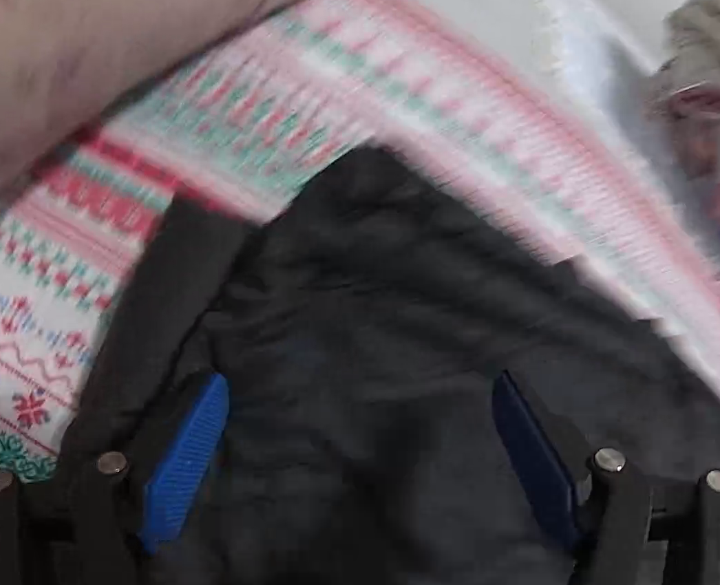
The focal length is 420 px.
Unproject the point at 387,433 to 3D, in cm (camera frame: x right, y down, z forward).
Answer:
(1.3, 6.7, 19.4)

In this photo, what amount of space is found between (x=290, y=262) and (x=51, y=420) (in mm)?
134

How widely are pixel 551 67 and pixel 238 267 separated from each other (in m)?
0.490

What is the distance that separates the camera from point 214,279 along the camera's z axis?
17.7 cm

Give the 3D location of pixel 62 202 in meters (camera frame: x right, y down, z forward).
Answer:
(-0.143, -0.041, 0.163)

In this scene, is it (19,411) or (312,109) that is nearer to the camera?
(19,411)

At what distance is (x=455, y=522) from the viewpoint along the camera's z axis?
18.3 centimetres

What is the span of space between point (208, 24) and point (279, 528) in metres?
0.231

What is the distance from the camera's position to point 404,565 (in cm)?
16.6

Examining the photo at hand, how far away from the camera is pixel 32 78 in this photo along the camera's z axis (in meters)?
0.092

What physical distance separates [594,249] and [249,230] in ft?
1.007

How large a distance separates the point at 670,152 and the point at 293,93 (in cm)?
61.3

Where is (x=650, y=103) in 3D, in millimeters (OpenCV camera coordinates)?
(538, -340, 584)

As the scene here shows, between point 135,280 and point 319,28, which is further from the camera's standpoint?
point 319,28

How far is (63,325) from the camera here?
0.151 metres

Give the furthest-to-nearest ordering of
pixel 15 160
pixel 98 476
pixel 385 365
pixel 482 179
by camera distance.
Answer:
pixel 482 179 → pixel 385 365 → pixel 15 160 → pixel 98 476

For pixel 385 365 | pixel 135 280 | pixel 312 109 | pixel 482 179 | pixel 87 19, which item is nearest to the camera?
pixel 87 19

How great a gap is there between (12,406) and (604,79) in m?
0.794

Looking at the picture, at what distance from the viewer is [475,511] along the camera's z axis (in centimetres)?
19.0

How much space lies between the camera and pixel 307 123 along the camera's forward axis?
247 mm

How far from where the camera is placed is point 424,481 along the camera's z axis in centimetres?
18.7

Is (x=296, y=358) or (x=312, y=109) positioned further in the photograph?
(x=312, y=109)

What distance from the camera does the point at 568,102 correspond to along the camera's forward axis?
0.433 m
